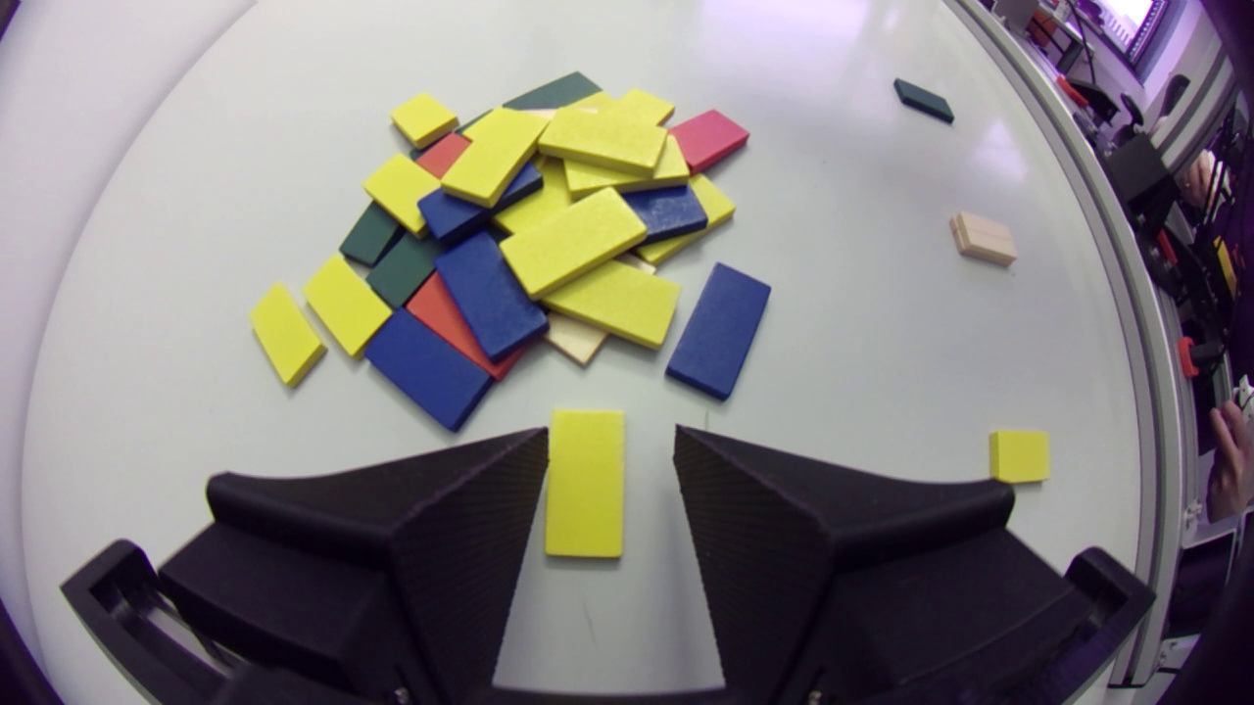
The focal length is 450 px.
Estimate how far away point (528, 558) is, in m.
0.113
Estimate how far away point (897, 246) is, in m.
0.157
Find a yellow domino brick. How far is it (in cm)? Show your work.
Pixel: (585, 432)
Opposite edges: (547, 482), (623, 485)
Apparent size = √((623 − 547)² + (485 − 482)²) = 76 px
Real size ≈ 2.1 cm
Distance = focal length × real size ÷ apparent size = 450 × 2.1 ÷ 76 = 12.4 cm
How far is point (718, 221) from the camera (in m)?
0.155
